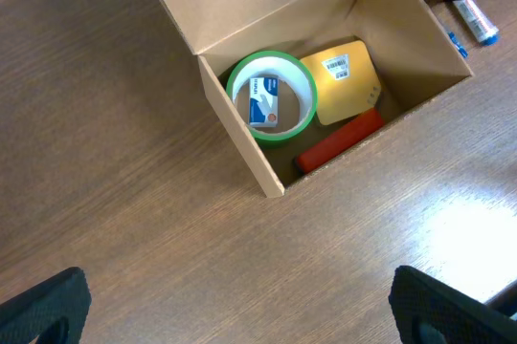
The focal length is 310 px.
Operator: If someone who confuses left with right were asked to point at the object on the left here, which would they point at, the blue marker at (484, 30) or the green tape roll at (267, 62)?
A) the green tape roll
B) the blue marker
Robot: B)
Operator: To correct an aim that landed on the blue marker at (484, 30) when the green tape roll at (267, 62) was the target, which way in the image should it move, left or right?
A) right
B) left
Robot: B)
